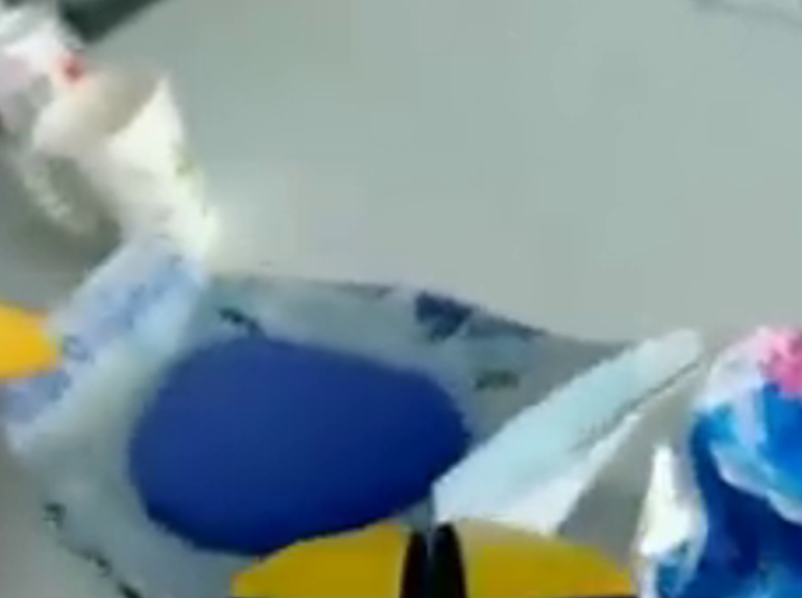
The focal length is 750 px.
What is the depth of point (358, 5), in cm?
50.0
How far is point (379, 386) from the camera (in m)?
0.231
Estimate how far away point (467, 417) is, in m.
0.216
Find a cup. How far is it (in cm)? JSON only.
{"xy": [134, 141], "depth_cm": 28.2}
